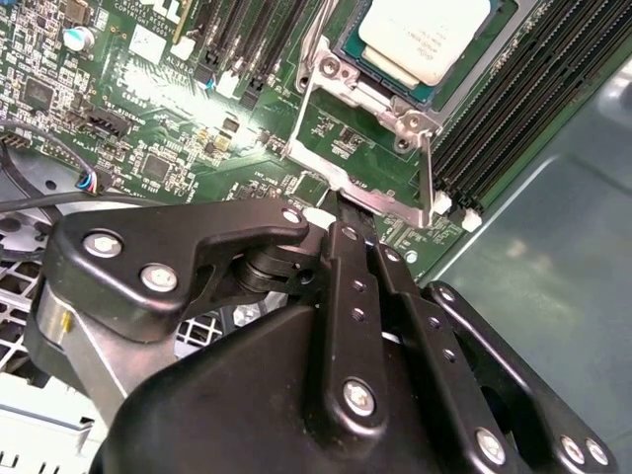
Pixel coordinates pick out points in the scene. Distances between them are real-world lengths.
measured distance the spot at pixel [195, 17] to the spot at pixel [72, 167] - 4 in
depth to the spot at pixel [560, 135] - 8 in
3D distance between the spot at pixel [518, 281] and the spot at pixel [448, 417] - 5 in
point-to-point distance the spot at pixel [94, 447]–the spot at pixel [560, 135] - 11 in
